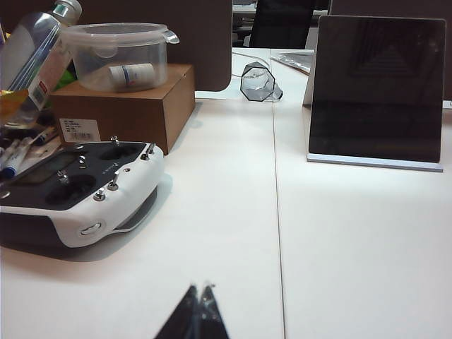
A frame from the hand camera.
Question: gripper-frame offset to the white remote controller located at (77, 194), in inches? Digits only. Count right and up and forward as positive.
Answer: [-5.7, -2.8, 7.0]

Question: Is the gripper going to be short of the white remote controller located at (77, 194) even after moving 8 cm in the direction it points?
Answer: Yep.

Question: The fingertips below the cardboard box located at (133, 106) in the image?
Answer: Yep.

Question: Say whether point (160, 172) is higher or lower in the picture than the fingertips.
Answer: Higher.

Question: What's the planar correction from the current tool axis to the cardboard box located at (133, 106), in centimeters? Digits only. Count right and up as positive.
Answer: [-14.5, -3.4]

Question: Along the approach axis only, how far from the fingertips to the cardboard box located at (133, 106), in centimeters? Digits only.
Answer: 36.3

